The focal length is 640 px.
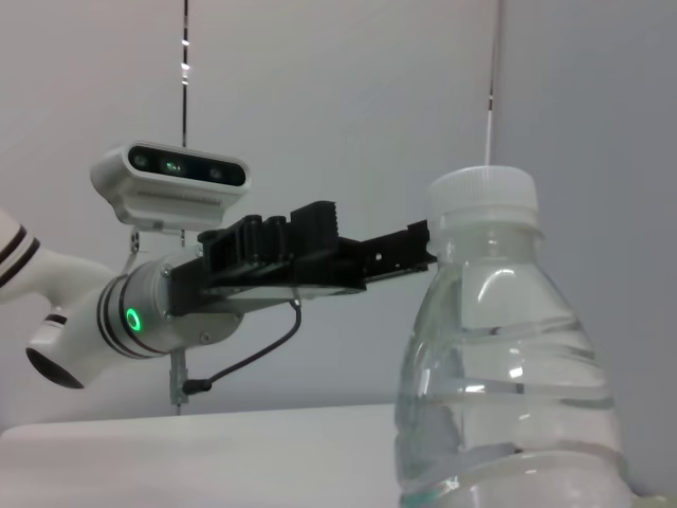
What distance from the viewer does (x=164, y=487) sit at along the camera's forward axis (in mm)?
589

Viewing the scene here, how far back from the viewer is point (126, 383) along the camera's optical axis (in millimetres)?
791

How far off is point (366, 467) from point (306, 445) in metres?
0.084

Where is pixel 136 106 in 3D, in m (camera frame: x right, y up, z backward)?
(-0.245, 0.176, -0.759)

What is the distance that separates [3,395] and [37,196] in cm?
23.1

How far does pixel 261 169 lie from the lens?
2.666 feet

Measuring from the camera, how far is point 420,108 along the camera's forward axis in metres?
0.856

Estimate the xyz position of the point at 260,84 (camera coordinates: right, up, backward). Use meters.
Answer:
(-0.105, 0.213, -0.798)

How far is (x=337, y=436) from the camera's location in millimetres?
742

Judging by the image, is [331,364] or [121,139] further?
[331,364]

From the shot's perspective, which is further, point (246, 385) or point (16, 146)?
point (246, 385)

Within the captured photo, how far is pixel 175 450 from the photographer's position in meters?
0.677

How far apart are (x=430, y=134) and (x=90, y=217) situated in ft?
1.449

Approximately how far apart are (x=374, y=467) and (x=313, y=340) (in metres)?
0.234

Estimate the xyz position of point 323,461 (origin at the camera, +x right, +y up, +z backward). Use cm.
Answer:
(-2.3, -21.3, -66.5)

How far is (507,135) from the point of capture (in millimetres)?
855

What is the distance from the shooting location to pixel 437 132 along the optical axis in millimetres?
865

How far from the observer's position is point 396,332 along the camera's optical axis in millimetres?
884

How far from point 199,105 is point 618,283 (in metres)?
0.517

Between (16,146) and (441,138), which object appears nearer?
(16,146)

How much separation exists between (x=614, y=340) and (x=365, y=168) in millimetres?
368
